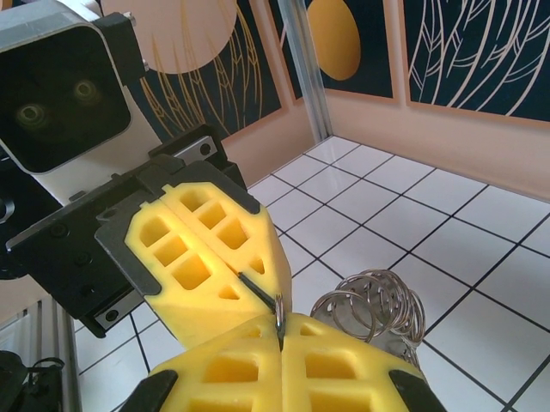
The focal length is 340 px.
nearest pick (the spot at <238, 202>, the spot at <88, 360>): spot at <238, 202>
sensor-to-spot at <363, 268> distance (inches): 20.1
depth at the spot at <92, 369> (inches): 20.3
